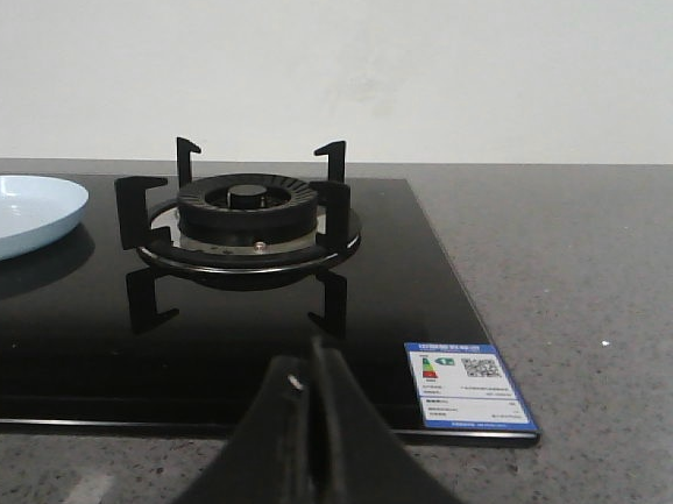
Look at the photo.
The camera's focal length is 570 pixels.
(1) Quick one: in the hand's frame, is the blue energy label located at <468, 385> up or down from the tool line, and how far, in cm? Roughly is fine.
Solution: Down by 8cm.
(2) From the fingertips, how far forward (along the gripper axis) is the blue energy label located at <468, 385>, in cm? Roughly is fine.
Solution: 13cm.
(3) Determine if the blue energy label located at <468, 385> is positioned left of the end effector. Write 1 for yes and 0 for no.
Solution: 0
